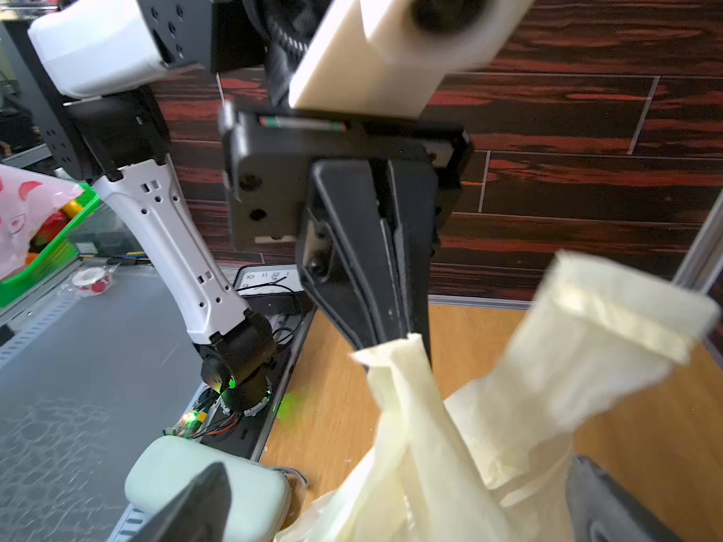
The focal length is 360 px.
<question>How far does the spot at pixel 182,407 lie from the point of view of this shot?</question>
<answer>55.9 centimeters.</answer>
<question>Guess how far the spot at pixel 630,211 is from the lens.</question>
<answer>60.9 centimeters.</answer>
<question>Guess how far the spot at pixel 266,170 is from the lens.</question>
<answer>12.6 centimeters.</answer>
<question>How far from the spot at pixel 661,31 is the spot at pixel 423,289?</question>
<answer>61.5 centimeters.</answer>
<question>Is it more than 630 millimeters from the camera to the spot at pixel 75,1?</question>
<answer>No.</answer>
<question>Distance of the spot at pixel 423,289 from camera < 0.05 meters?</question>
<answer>No.</answer>
